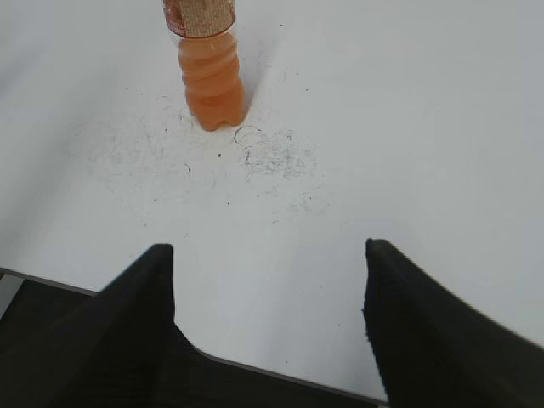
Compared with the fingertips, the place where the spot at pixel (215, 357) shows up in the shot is lower.
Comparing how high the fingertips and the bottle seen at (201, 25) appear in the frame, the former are lower.
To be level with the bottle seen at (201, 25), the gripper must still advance 0.247 meters.
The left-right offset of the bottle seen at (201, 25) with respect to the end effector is 0.048 meters left.
